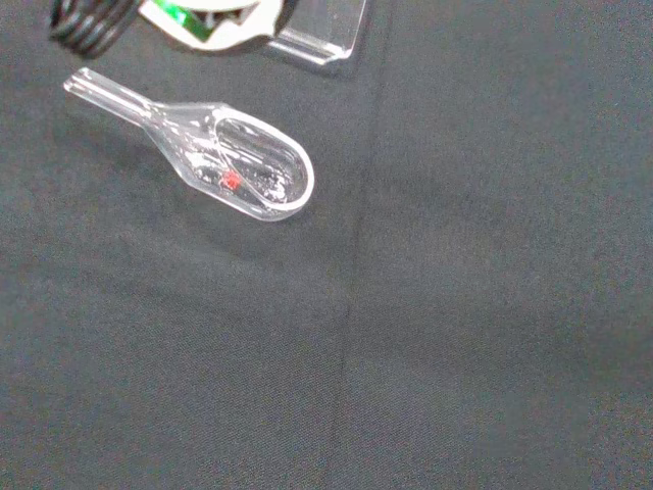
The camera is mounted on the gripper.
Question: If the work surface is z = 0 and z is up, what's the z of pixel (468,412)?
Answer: About 0.0 cm.

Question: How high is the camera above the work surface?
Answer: About 21.8 cm.

